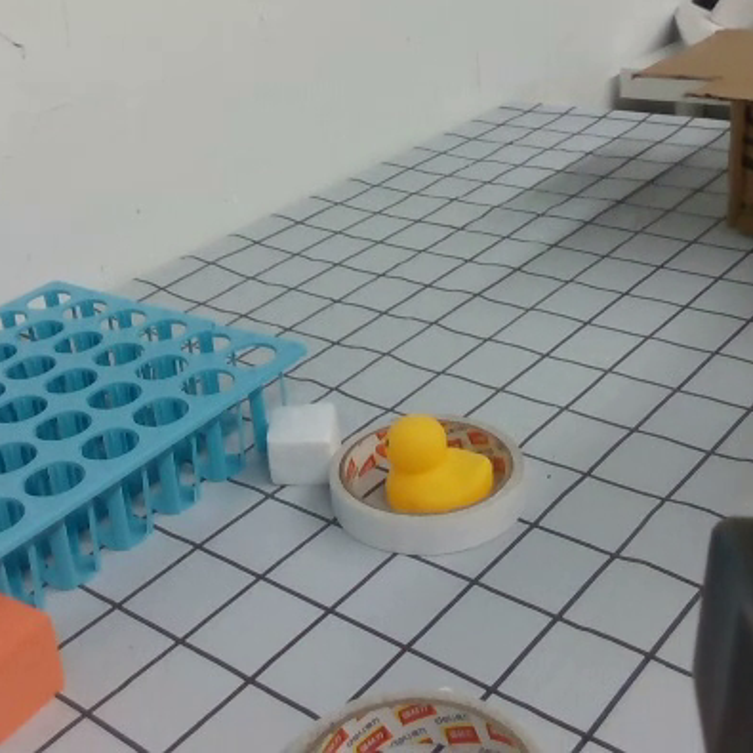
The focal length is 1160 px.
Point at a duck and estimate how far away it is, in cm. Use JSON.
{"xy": [431, 477], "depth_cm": 52.7}
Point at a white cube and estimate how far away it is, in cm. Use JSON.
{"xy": [304, 433], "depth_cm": 56.7}
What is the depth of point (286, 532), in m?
0.537
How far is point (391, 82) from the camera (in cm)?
102.5
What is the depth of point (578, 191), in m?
0.937
